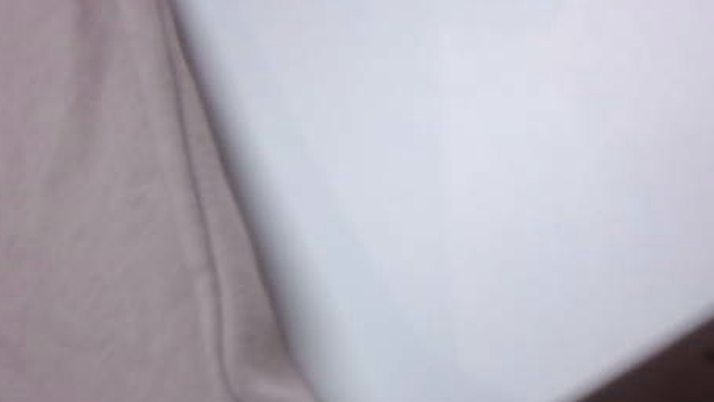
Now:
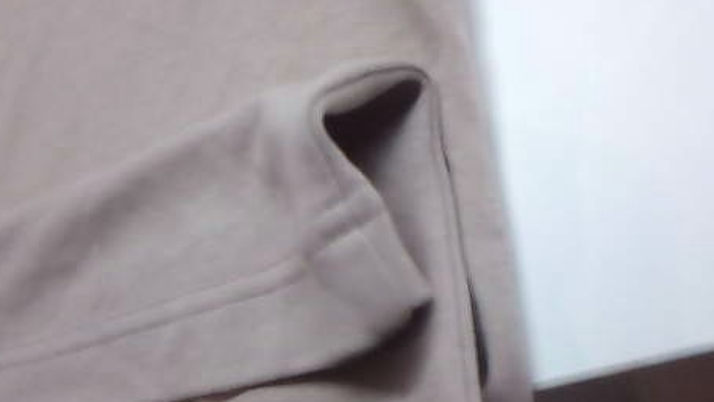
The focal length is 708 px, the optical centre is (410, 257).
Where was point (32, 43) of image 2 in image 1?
out of view
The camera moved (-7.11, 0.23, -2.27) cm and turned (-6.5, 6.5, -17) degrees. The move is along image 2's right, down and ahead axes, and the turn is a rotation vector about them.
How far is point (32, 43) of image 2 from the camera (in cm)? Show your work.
In image 1: out of view, so can't triangulate
Depth by eye: about 23.0 cm
